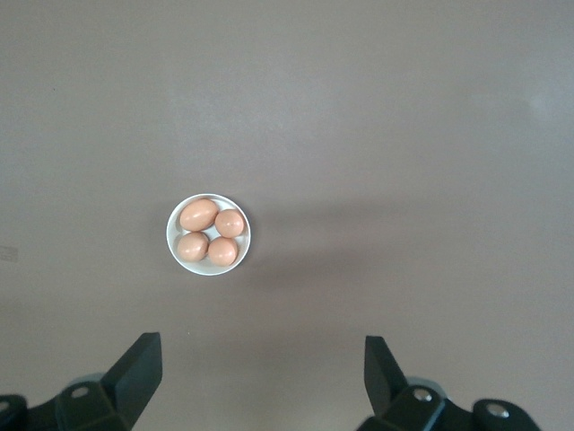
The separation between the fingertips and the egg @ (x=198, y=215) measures 35.9 cm.
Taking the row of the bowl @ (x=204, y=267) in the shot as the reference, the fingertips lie below it.
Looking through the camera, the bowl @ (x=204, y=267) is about 50.9 cm away.
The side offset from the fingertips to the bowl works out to 11.1 cm to the left.
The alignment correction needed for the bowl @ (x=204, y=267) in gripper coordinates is 11.1 cm to the left and 5.4 cm down.
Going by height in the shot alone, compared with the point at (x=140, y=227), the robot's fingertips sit lower.
